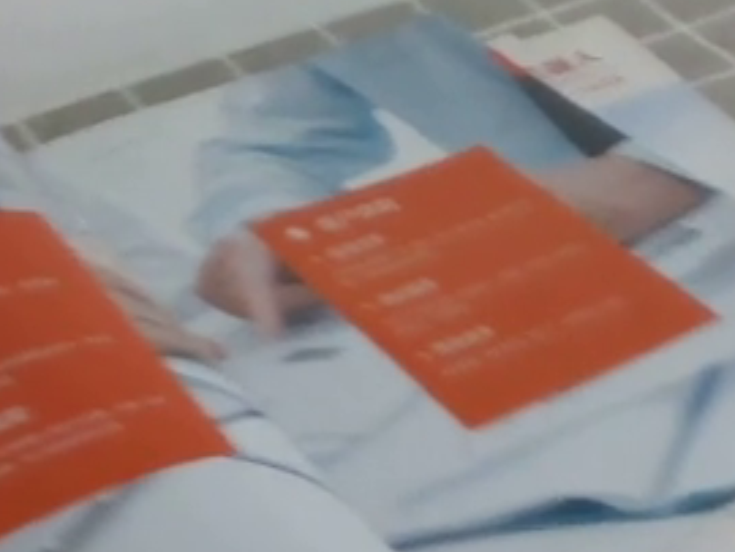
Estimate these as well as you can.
The estimated depth of pixel column 262, row 17 from the camera is 68.6 centimetres.
The estimated depth of pixel column 630, row 273 from the camera is 56.6 centimetres.
The estimated depth of pixel column 357, row 63 from the camera is 66.6 centimetres.
The estimated depth of pixel column 703, row 12 from the camera is 70.7 centimetres.
The estimated depth of pixel column 175, row 85 from the camera is 66.2 centimetres.
The estimated depth of pixel column 235, row 395 from the camera is 47.2 centimetres.
The scene depth at pixel column 121, row 180 is 60.3 centimetres.
The distance separating pixel column 121, row 180 and pixel column 235, row 395 is roughly 15.7 centimetres.
